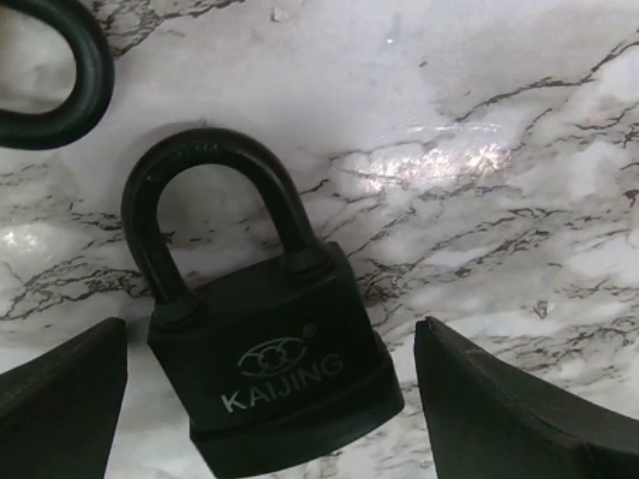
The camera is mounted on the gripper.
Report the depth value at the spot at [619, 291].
0.182 m
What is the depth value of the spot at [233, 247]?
0.146 m
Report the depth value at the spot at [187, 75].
0.126 m
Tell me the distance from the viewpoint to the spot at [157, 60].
0.123 m
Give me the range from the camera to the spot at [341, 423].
0.141 m
